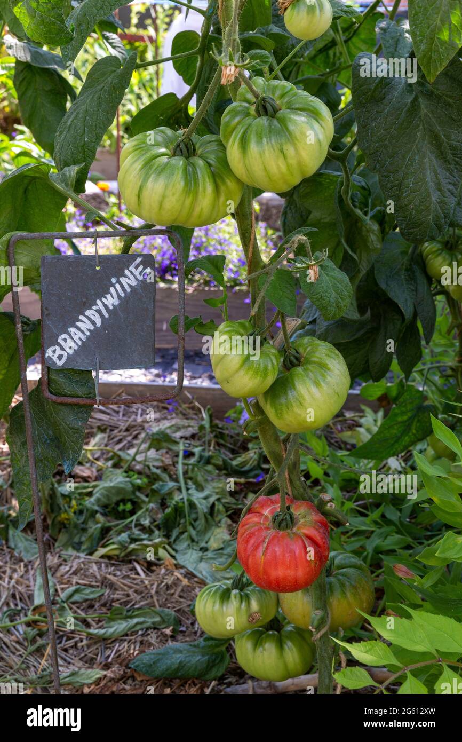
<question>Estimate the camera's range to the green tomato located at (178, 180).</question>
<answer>~88.8 cm</answer>
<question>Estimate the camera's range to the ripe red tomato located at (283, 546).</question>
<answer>~97.6 cm</answer>
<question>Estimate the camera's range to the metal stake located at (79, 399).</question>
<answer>~100.3 cm</answer>
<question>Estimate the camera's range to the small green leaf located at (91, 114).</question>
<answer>~97.4 cm</answer>
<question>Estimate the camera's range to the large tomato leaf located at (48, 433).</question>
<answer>~104.6 cm</answer>
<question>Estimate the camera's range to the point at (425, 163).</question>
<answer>~96.6 cm</answer>
